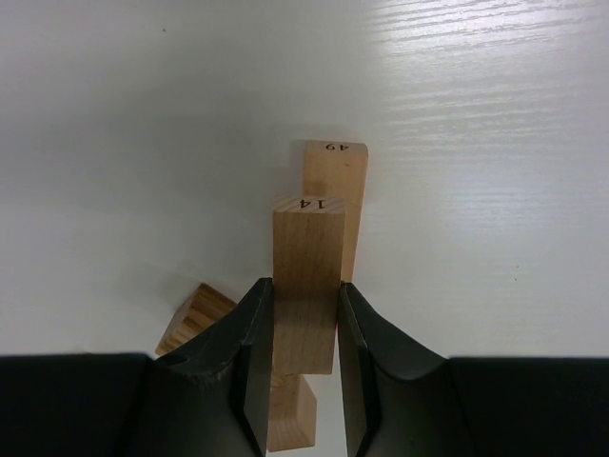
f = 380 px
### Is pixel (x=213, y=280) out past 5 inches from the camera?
Yes.

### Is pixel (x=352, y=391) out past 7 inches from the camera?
No.

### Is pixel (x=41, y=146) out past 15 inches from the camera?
No.

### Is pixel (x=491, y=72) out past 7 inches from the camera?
No.

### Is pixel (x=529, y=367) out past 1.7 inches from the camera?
No.

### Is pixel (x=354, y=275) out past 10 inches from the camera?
No.

